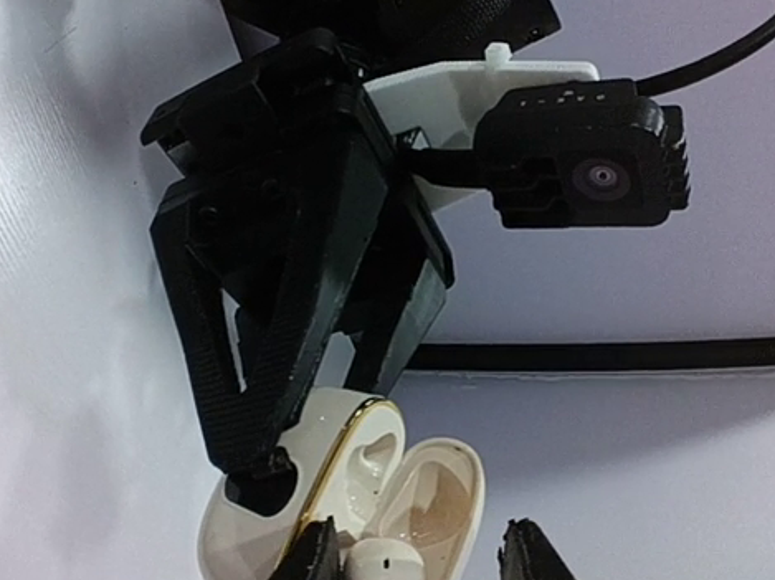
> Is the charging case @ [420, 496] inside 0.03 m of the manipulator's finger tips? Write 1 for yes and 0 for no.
1
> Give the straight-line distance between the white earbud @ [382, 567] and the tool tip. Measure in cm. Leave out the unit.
0.9
